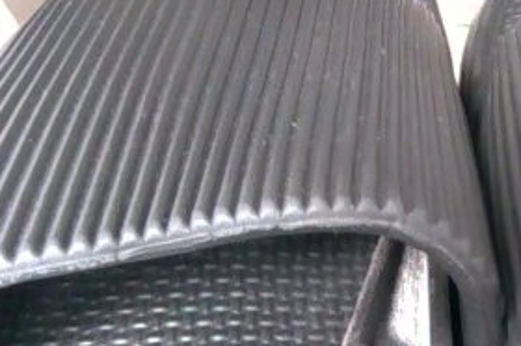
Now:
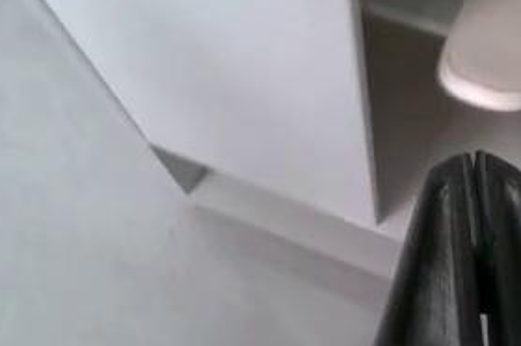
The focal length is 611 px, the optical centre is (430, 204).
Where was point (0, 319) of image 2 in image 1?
out of view
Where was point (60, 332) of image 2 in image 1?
out of view
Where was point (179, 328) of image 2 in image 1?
out of view
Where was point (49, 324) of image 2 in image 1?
out of view
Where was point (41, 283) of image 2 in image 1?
out of view
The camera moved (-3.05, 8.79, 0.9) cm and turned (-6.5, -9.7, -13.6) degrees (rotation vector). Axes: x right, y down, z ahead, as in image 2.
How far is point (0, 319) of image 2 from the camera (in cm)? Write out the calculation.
In image 1: out of view, so can't triangulate
Depth ≈ 78.9 cm
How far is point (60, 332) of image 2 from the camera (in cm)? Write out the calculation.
In image 1: out of view, so can't triangulate
Depth ≈ 77.6 cm
